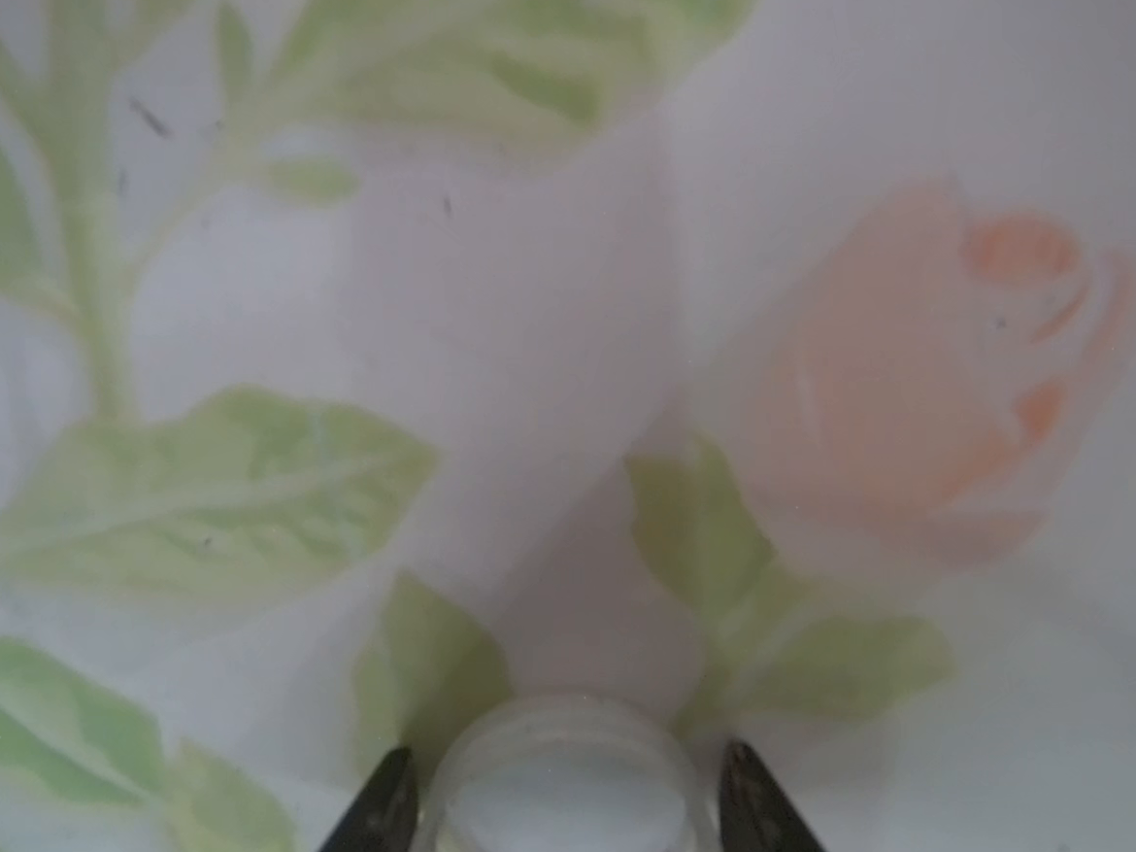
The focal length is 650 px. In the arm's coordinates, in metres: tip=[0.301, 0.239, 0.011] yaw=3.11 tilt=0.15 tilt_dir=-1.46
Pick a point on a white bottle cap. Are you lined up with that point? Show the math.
White bottle cap: at (565, 830)
Spot straight below the gripper: (571, 772)
Offset right in the picture ~ -0.001 m
Offset up in the picture ~ -0.007 m
Picture right, in the arm's axes = (cos(yaw), sin(yaw)) = (cos(3.11), sin(3.11)) = (-1.000, 0.032)
Picture up, in the arm's axes = (-sin(yaw), cos(yaw)) = (-0.032, -1.000)
Move = offset right * picture right + offset up * picture up = -0.001 * (-1.000, 0.032) + (-0.007) * (-0.032, -1.000) = (0.001, 0.007) m
New position = tip + move = (0.301, 0.239) + (0.001, 0.007) = (0.302, 0.246) m
Length of the move = sqrt(0.001**2 + 0.007**2) = 0.007 m
Lined up (within 0.02 m)? 0.007 < 0.02, so yes
